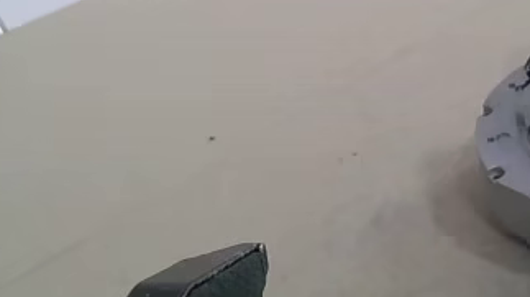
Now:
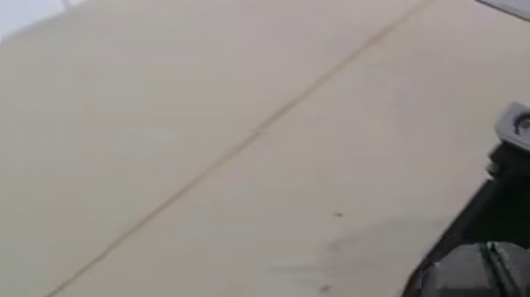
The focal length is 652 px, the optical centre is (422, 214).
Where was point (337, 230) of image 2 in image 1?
out of view
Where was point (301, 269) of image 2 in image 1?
out of view
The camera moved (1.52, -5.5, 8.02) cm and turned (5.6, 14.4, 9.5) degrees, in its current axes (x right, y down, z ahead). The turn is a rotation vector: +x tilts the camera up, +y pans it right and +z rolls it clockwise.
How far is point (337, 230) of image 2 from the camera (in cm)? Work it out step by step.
Same point in image 1: out of view, so can't triangulate
Depth by eye: about 26.3 cm
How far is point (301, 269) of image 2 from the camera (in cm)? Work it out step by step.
Same point in image 1: out of view, so can't triangulate
Depth by eye: about 24.6 cm
